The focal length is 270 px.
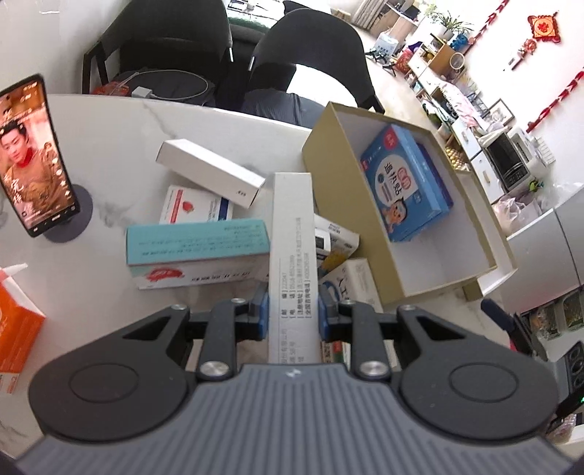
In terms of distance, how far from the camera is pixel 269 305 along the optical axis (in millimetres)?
121

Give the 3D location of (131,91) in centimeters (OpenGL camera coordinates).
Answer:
(-58.2, 47.6, -75.1)

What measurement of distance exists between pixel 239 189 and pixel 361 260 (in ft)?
0.527

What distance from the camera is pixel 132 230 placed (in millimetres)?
214

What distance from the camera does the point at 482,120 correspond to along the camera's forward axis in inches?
80.58

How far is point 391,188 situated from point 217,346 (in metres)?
0.415

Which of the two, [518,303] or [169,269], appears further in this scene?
[518,303]

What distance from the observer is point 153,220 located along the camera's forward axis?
11.97 inches

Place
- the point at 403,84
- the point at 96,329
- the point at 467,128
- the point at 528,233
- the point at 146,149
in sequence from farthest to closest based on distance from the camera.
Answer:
the point at 403,84
the point at 467,128
the point at 528,233
the point at 146,149
the point at 96,329

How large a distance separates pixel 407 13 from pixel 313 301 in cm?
489.4

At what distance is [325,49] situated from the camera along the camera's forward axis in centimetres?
85.5

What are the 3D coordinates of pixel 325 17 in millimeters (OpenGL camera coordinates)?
(111, 760, -773)

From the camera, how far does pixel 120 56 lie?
30.99 inches

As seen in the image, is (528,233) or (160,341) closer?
(160,341)

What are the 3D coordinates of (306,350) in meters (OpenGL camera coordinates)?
(0.005, -0.056, -0.114)

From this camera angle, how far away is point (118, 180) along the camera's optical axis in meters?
0.305

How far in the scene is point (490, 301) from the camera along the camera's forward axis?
262mm

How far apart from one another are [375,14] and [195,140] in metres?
4.665

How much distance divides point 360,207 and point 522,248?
1745mm

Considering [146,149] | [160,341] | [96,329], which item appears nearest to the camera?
[160,341]

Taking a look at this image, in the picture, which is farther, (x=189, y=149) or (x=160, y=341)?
(x=189, y=149)

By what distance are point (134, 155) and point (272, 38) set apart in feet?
2.352

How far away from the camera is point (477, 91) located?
2174 millimetres
